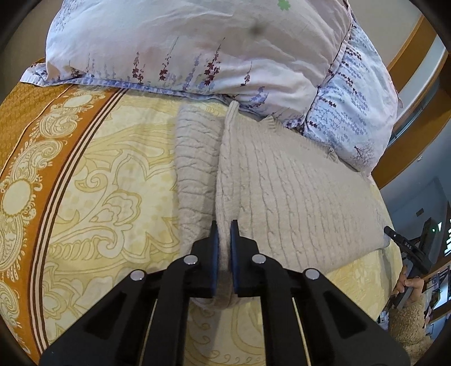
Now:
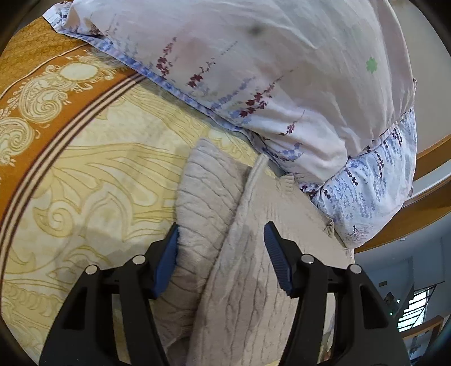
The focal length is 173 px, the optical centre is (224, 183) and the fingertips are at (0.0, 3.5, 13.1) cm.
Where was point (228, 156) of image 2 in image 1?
[205, 110]
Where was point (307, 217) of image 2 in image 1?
[304, 149]
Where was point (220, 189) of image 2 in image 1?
[203, 128]
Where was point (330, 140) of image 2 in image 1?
[285, 75]
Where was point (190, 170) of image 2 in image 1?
[178, 125]
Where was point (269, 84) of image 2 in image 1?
[214, 54]
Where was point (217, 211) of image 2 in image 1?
[205, 143]
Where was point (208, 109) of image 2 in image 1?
[182, 92]
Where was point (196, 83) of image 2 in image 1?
[164, 76]
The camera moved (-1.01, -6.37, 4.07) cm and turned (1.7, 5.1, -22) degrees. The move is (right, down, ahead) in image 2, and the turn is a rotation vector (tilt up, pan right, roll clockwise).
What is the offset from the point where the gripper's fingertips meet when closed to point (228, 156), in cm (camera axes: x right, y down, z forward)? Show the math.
Same point in image 1: (205, 110)
Lens distortion: too large to triangulate
Estimated depth ≈ 15.7 cm
Right of the camera = (x − centre x) × depth ÷ focal length = (228 − 224) × 15.7 ÷ 173 = 0.4 cm
Down from the camera = (y − centre y) × depth ÷ focal length = (156 − 183) × 15.7 ÷ 173 = -2.5 cm
Offset = (right, down, depth) − fingertips = (0.4, -2.5, 15.7) − (0.0, 3.5, 13.1) = (0.4, -6.0, 2.6) cm
Between the fingers? no
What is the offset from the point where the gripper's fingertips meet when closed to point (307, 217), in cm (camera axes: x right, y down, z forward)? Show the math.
Same point in image 1: (304, 149)
Lens distortion: too large to triangulate
Estimated depth ≈ 26.7 cm
Right of the camera ≈ 14.1 cm
Down from the camera ≈ 5.8 cm
Offset = (right, down, depth) − fingertips = (14.1, 5.8, 26.7) − (0.0, 3.5, 13.1) = (14.1, 2.3, 13.6) cm
Between the fingers? no
